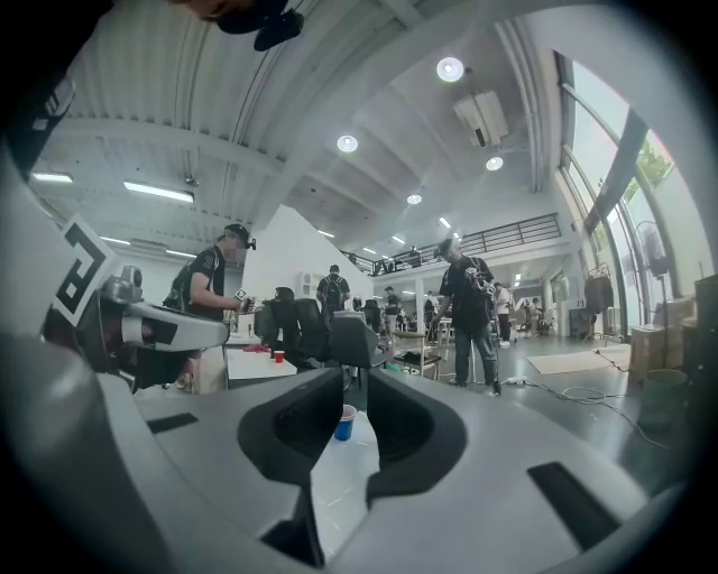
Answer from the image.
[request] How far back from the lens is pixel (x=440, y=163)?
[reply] 15.5ft
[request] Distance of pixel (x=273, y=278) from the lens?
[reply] 10.9ft
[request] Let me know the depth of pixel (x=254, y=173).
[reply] 5.9ft
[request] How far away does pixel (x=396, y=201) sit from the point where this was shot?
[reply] 22.9ft
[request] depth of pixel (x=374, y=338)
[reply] 4.2ft
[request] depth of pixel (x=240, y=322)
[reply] 7.9ft
